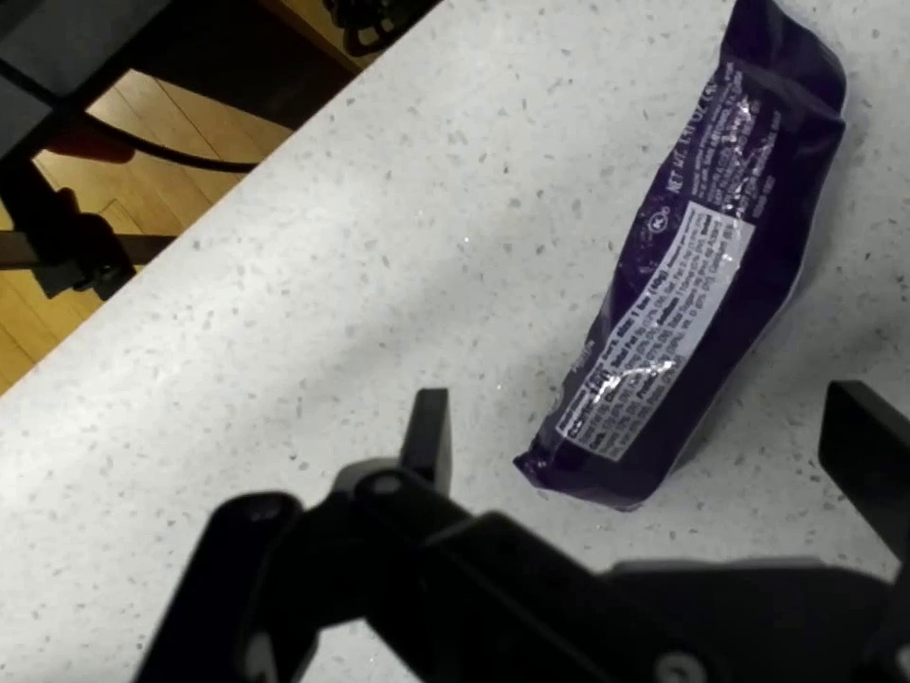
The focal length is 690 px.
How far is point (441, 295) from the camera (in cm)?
20.9
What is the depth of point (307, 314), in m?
0.212
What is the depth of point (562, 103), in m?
0.198
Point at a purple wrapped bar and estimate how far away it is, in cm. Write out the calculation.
Location: (685, 275)
Opposite edges: (629, 230), (784, 305)
Span in pixels = √((784 - 629)² + (305 - 230)²) = 172 px
Physical span ≈ 4.5 cm
Depth = focal length × physical span / span in pixels = 690 × 4.5 / 172 = 18.1 cm
